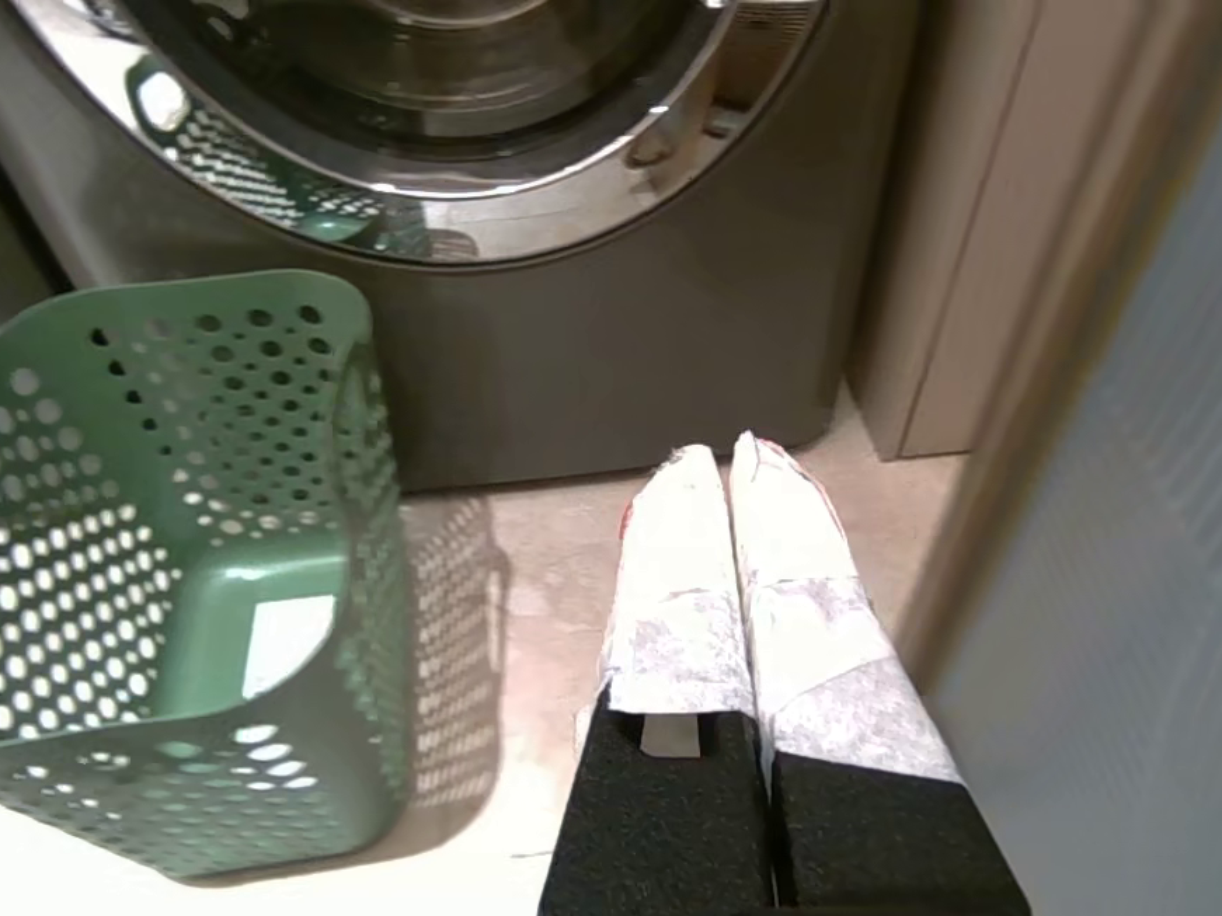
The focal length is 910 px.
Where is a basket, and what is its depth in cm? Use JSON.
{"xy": [128, 563], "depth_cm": 78.5}
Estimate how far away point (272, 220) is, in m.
0.677
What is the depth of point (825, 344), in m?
0.874
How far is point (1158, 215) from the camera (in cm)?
37.6
